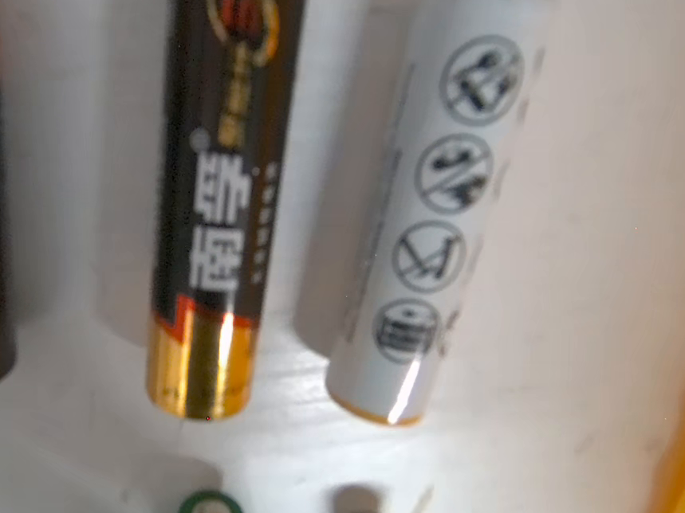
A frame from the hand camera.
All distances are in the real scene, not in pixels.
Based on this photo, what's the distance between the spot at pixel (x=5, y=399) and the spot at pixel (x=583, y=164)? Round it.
Close to 0.08 metres.

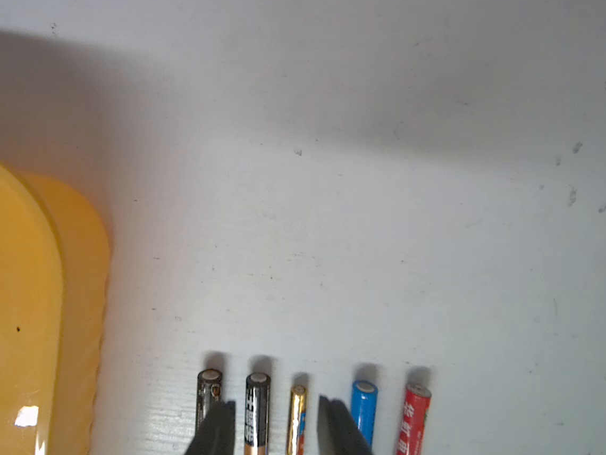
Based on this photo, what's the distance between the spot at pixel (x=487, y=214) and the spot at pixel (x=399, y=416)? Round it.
Close to 0.12 metres.

